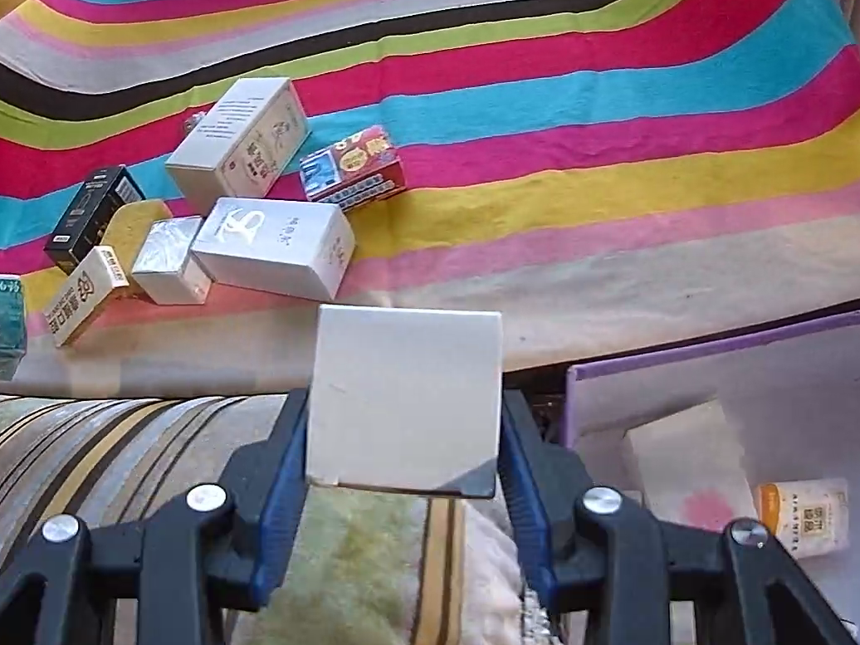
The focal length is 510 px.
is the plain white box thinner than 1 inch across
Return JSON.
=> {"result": false}
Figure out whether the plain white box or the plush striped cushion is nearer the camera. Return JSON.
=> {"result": "plain white box"}
